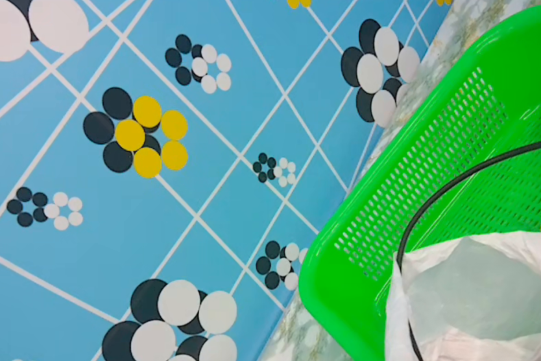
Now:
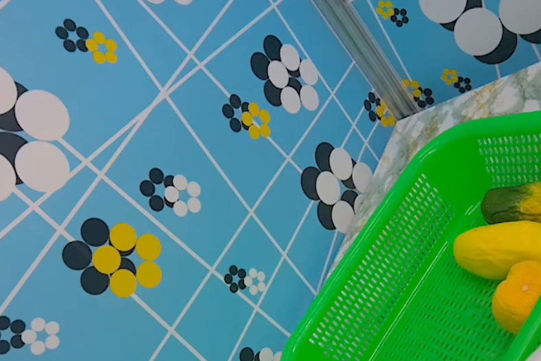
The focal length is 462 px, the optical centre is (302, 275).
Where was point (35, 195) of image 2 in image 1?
[52, 55]
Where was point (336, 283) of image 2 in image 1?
[370, 183]
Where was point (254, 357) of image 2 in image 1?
[280, 252]
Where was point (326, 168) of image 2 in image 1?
[370, 50]
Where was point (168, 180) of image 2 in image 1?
[196, 50]
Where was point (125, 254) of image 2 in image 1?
[149, 131]
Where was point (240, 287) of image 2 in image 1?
[269, 178]
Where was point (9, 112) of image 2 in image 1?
out of view
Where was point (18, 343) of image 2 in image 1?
[40, 217]
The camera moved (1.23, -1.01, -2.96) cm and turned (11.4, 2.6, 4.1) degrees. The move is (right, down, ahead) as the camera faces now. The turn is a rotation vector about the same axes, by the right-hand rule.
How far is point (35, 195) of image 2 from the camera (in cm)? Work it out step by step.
In image 1: (52, 55)
Lens distortion: small, but non-square pixels can throw off triangulation
Estimated depth ≈ 52.3 cm
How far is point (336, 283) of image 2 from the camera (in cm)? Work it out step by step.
In image 1: (370, 183)
Lens distortion: small, but non-square pixels can throw off triangulation
Estimated depth ≈ 54.1 cm
